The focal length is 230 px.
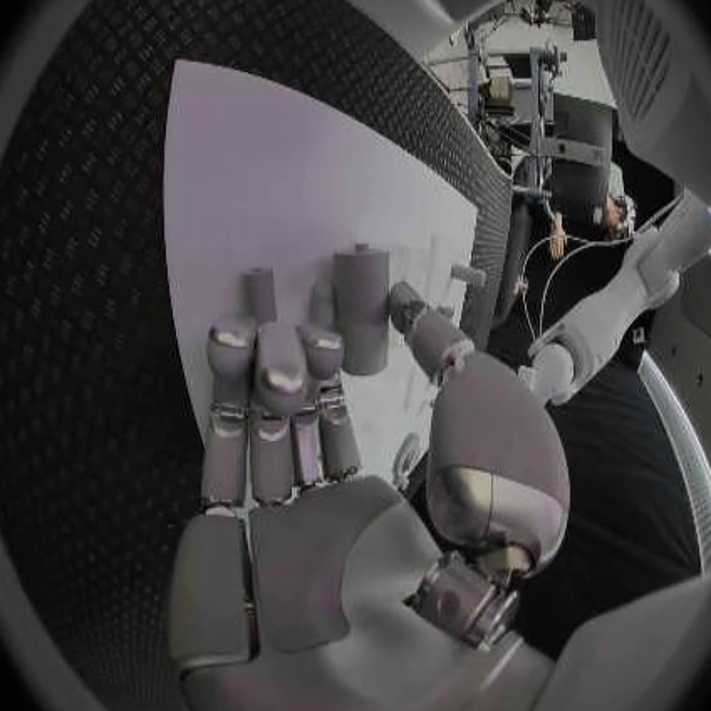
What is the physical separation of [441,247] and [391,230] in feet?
0.319

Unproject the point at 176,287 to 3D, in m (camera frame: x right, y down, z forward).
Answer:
(-0.078, -0.023, 0.079)

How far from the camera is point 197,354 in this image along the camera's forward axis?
9.3 centimetres

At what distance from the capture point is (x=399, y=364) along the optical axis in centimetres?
23.9

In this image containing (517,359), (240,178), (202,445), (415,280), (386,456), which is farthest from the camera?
(517,359)

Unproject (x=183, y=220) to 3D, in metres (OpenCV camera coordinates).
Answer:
(-0.073, -0.045, 0.072)

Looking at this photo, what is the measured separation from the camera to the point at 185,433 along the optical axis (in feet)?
0.328

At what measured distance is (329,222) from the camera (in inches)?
4.98

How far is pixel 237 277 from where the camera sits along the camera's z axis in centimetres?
9.8

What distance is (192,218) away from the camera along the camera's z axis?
0.075m

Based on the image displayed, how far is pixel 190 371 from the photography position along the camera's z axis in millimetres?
92

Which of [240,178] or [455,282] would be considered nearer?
[240,178]

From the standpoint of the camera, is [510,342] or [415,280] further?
[510,342]

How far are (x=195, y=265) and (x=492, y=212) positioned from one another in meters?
0.510

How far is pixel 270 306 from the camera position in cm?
9.5

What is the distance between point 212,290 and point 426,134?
0.214 m

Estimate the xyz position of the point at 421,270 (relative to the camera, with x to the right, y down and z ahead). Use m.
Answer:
(0.068, -0.069, 0.217)

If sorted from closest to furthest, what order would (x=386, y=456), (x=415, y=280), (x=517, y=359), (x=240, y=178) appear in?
(x=240, y=178) < (x=415, y=280) < (x=386, y=456) < (x=517, y=359)

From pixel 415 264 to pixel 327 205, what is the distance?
0.111 m

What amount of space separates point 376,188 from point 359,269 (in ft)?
0.215

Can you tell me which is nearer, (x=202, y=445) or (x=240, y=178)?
(x=240, y=178)

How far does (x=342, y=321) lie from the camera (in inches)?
5.42

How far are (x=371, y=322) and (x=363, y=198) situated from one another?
0.070 m
